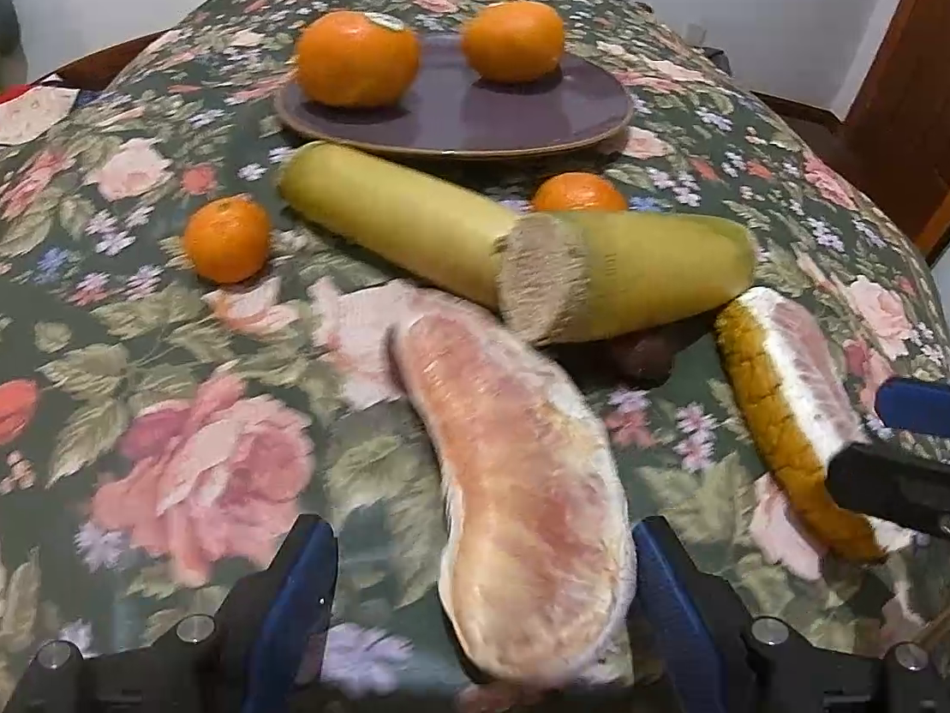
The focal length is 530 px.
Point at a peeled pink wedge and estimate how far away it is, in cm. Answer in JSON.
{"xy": [524, 497], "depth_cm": 10.7}
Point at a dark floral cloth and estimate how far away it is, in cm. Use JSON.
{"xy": [79, 368], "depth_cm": 13.4}
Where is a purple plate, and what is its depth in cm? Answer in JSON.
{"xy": [524, 120], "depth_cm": 25.7}
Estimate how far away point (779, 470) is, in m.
0.142
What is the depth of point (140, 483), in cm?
11.8
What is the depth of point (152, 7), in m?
0.946
